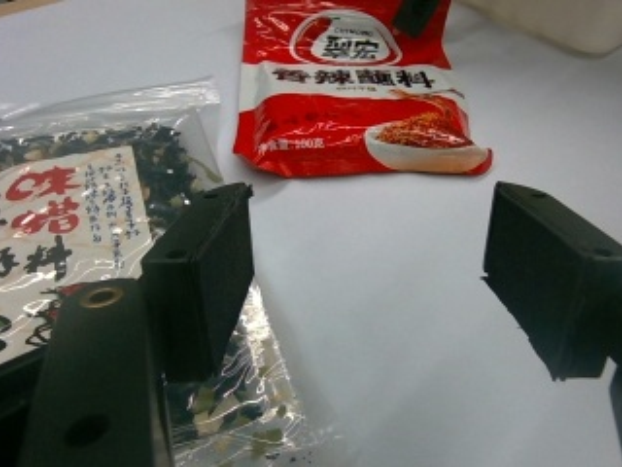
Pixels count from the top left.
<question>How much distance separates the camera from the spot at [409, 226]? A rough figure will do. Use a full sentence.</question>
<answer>Relative to the camera, the spot at [409, 226] sits at a depth of 22 centimetres.</answer>
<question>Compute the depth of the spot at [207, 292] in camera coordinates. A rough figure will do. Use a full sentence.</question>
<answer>The distance from the camera to the spot at [207, 292] is 8 centimetres.</answer>
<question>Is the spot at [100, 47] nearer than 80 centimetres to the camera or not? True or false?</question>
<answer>True.</answer>
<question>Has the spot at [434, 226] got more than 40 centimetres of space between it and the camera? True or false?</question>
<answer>False.</answer>
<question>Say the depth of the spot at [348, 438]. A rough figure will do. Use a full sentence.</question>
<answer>Relative to the camera, the spot at [348, 438] sits at a depth of 15 centimetres.</answer>
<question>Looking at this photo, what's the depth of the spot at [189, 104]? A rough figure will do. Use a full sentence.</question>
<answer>In camera coordinates, the spot at [189, 104] has a depth of 28 centimetres.</answer>
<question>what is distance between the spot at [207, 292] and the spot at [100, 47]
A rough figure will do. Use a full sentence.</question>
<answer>The spot at [207, 292] and the spot at [100, 47] are 32 centimetres apart.</answer>
